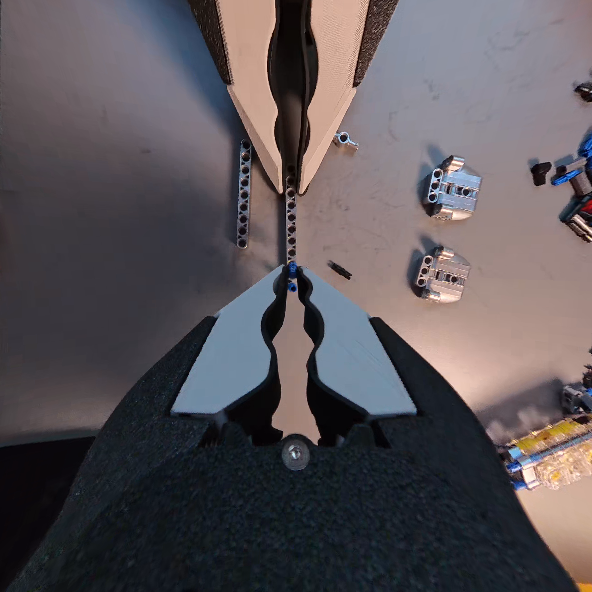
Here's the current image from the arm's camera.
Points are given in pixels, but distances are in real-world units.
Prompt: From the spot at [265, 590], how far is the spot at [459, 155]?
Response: 24.1cm.

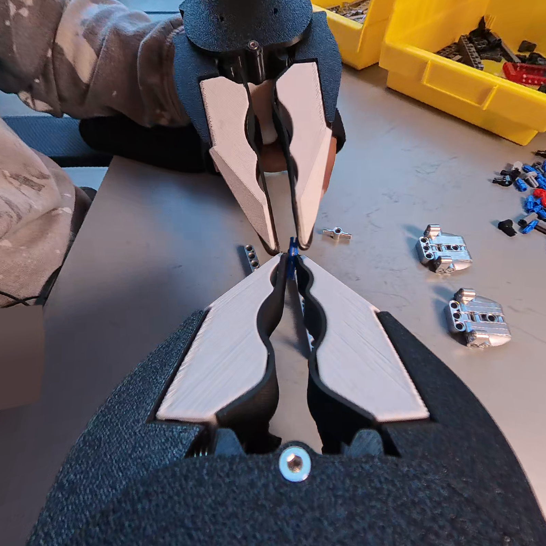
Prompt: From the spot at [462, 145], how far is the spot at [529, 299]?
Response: 19.4cm.

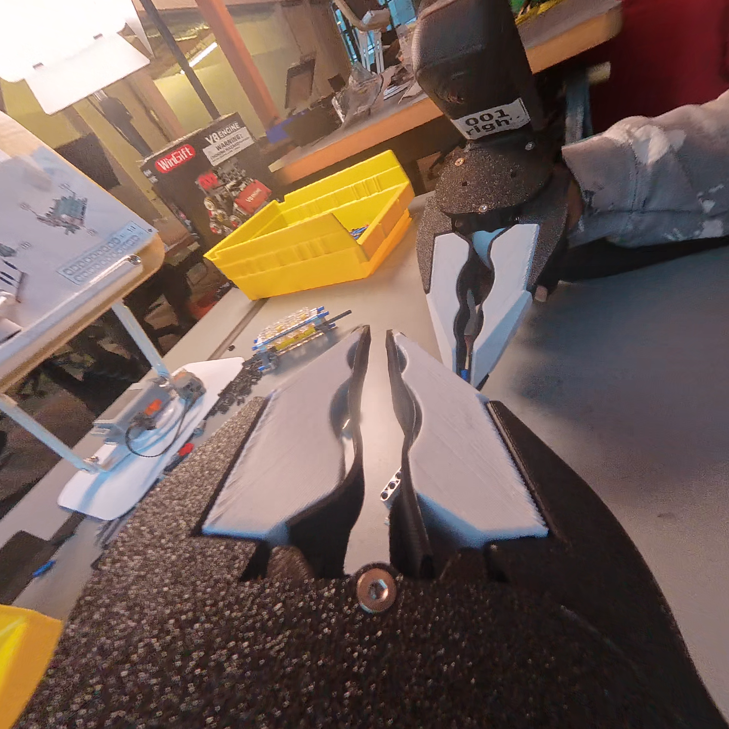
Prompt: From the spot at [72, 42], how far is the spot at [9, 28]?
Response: 8.0cm.

